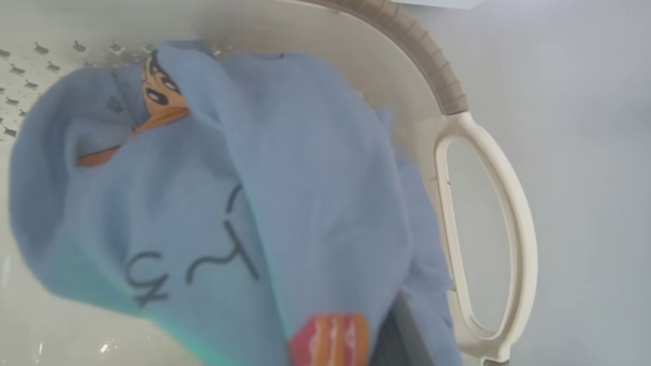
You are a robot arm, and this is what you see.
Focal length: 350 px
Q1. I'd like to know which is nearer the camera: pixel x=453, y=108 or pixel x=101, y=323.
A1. pixel x=453, y=108

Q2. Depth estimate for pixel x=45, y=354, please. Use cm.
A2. 22.2 cm

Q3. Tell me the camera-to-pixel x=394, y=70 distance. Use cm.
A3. 14.9 cm

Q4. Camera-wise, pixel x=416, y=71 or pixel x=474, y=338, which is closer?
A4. pixel x=416, y=71

